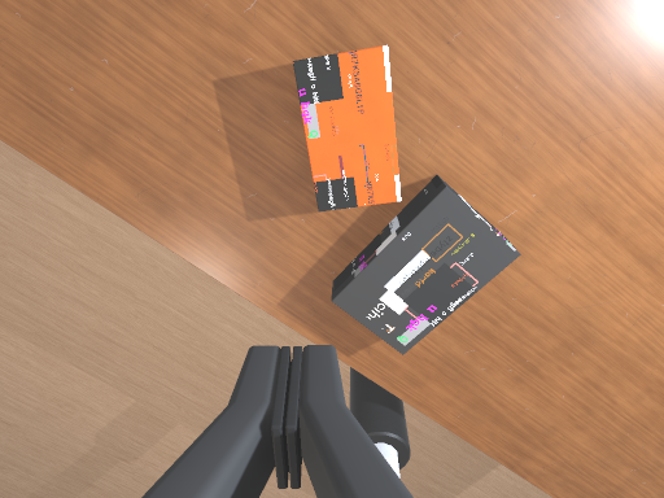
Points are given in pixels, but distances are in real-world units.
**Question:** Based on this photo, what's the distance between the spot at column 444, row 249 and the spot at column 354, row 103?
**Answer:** Approx. 17.6 cm

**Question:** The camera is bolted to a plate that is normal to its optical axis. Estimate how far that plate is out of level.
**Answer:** Approx. 24 deg

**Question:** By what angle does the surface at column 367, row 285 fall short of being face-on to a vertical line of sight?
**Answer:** Approx. 0 deg

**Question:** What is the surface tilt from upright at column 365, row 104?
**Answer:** Approx. 90 deg

